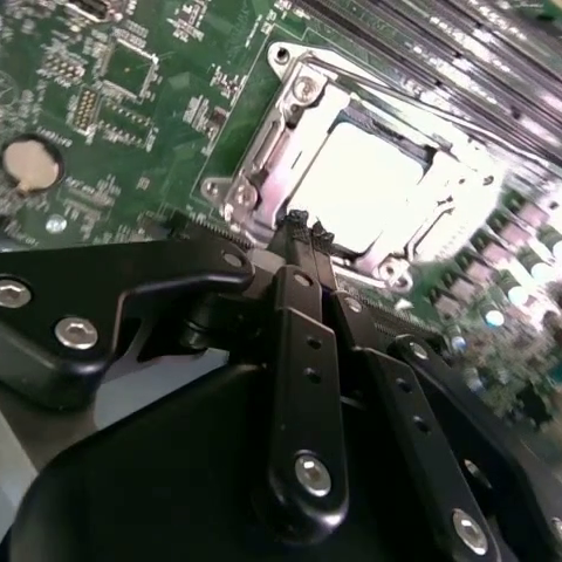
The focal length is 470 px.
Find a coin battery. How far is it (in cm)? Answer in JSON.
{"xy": [31, 164], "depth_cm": 17.7}
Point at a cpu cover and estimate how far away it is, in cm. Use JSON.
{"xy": [261, 159], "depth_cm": 17.4}
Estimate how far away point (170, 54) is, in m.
0.160
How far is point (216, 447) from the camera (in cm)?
6.9
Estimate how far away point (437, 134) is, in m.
0.171
